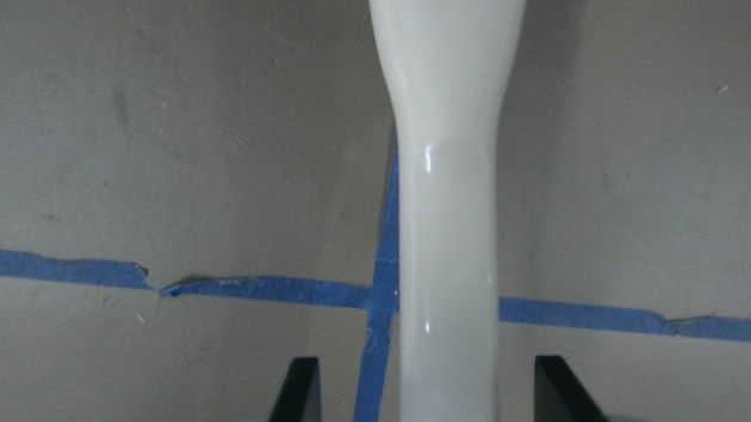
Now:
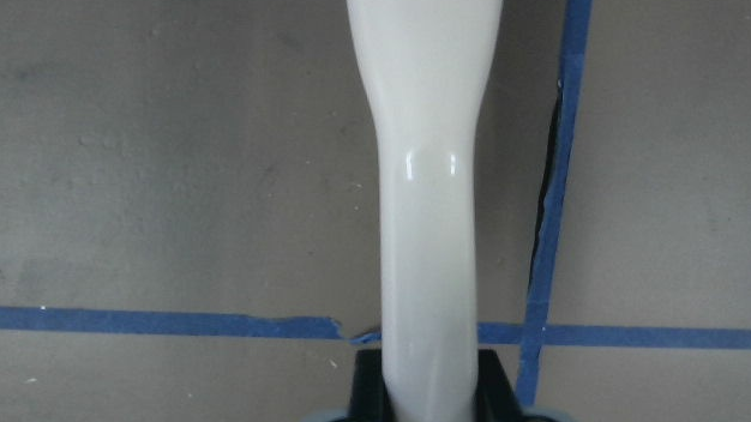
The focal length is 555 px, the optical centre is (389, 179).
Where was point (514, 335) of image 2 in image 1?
[360, 297]
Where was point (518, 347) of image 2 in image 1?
[365, 312]
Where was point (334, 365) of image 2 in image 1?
[141, 319]
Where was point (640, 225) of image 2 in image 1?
[515, 176]
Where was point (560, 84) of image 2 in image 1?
out of view
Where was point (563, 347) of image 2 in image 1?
hidden
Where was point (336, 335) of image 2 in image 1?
[142, 284]
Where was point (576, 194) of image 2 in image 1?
hidden
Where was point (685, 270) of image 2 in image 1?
[571, 234]
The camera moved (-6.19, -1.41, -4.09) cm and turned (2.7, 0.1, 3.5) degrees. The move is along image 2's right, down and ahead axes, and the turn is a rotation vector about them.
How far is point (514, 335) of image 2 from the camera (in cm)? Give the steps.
In image 1: (360, 297)
Lens distortion: small
Corrected for the turn = (360, 297) rotated by (-2.7, -0.1, -3.5) degrees = (367, 326)
Disparity in x = 367 − 514 = -147 px
Pixels from centre = 367 − 389 = -22 px
Depth = (focal length × move right − pixels from centre × move ahead) ÷ disparity = (555 × (-6.19) − (-22) × (-4.09)) ÷ (-147) = (-3435.45 − 89.98) ÷ (-147) = -3525.43 ÷ (-147) = 24.0 cm
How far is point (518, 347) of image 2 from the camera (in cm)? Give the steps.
In image 1: (365, 312)
Lens distortion: small
Corrected for the turn = (365, 312) rotated by (-2.7, -0.1, -3.5) degrees = (373, 341)
Disparity in x = 373 − 518 = -145 px
Pixels from centre = 373 − 389 = -16 px
Depth = (focal length × move right − pixels from centre × move ahead) ÷ disparity = (555 × (-6.19) − (-16) × (-4.09)) ÷ (-145) = (-3435.45 − 65.44) ÷ (-145) = -3500.89 ÷ (-145) = 24.1 cm
